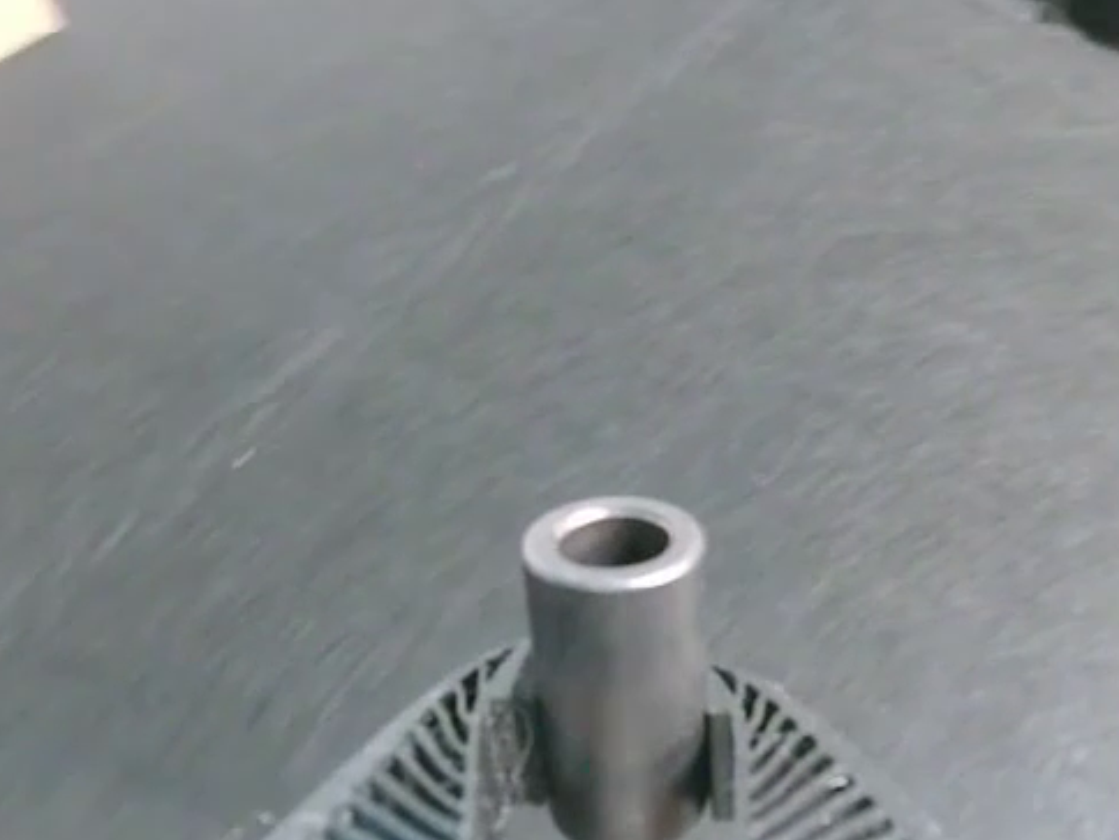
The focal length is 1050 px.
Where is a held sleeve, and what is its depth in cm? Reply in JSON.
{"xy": [609, 630], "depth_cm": 10.8}
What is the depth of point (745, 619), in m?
0.255
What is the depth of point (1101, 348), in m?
0.309
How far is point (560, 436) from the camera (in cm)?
28.3
